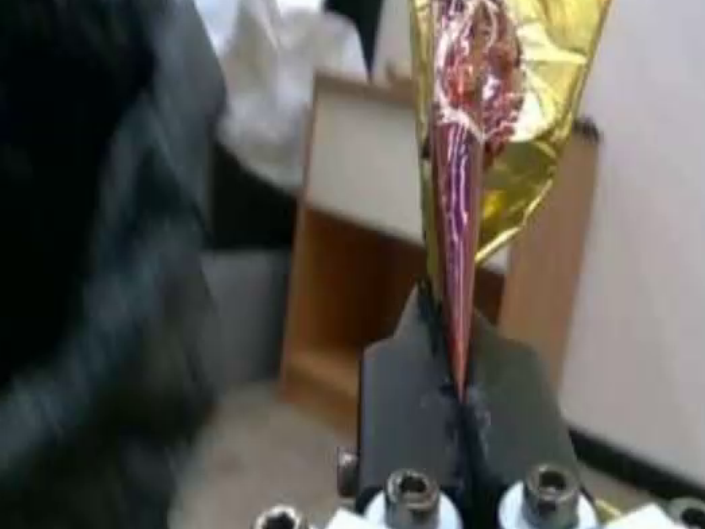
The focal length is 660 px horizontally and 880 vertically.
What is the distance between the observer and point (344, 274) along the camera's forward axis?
1231 mm

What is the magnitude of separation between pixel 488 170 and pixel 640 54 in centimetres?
115.3

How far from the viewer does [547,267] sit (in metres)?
1.04

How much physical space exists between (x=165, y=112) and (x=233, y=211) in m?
0.92

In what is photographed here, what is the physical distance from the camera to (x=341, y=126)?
41.96 inches

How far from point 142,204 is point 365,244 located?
1.06 meters

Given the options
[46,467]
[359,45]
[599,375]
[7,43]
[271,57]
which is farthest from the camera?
[359,45]

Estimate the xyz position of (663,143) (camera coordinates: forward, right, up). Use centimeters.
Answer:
(112.1, 53.8, 15.5)

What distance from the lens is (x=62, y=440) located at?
0.17 metres

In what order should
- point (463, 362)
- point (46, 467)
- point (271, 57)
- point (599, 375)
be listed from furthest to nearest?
point (599, 375), point (271, 57), point (46, 467), point (463, 362)

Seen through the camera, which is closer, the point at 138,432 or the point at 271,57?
the point at 138,432

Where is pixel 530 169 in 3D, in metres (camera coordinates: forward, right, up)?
(0.133, 0.036, 0.014)

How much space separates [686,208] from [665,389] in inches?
9.28

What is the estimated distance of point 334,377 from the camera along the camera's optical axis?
3.670 feet

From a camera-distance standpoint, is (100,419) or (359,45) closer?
(100,419)

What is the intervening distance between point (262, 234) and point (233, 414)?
10.10 inches

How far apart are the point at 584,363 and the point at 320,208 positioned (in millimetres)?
532

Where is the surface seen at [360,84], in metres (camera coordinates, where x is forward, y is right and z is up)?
(1.035, 0.014, 0.207)

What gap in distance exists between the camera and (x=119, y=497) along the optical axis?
7.31 inches

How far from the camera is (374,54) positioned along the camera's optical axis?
4.701 ft

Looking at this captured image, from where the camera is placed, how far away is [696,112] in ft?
3.58

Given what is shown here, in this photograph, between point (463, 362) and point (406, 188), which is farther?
point (406, 188)

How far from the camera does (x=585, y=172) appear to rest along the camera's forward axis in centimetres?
111.4
